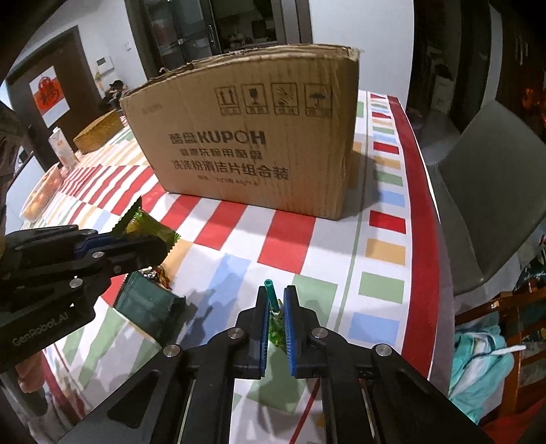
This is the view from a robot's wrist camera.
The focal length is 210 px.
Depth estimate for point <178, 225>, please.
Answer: Looks like 22.8 centimetres.
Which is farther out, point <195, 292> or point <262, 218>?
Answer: Point <262, 218> sits farther back.
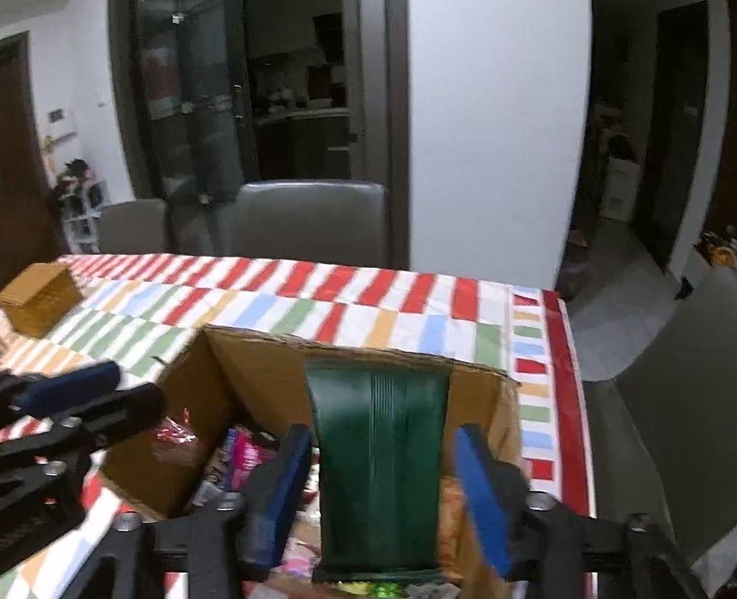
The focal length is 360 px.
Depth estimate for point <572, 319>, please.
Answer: Looks like 162.0 centimetres.
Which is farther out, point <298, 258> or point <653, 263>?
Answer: Point <653, 263> sits farther back.
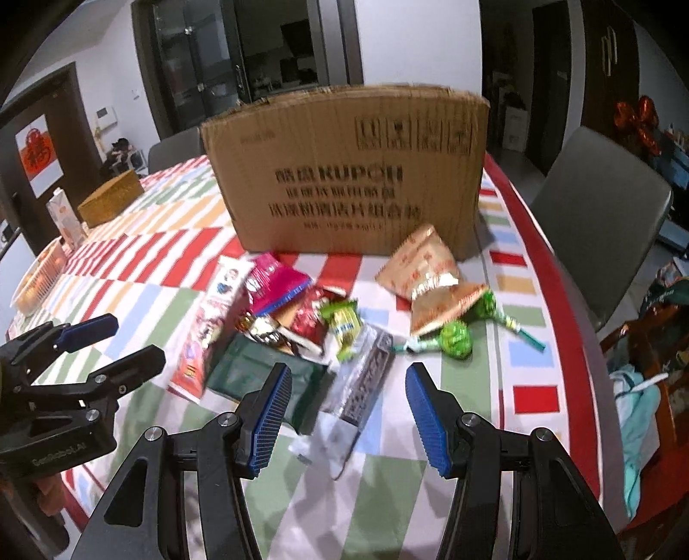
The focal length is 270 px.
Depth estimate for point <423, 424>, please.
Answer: Looks like 9.1 centimetres.
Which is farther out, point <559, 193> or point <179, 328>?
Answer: Point <559, 193> sits farther back.
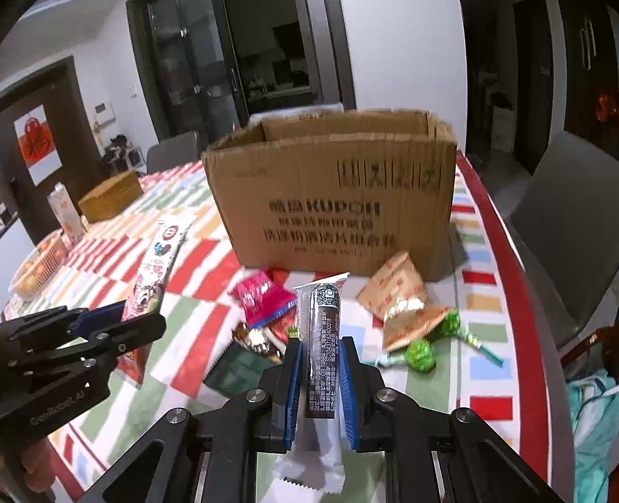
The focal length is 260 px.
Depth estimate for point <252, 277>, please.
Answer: Looks like 26.8 centimetres.
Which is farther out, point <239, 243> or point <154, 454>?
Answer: Point <239, 243> sits farther back.
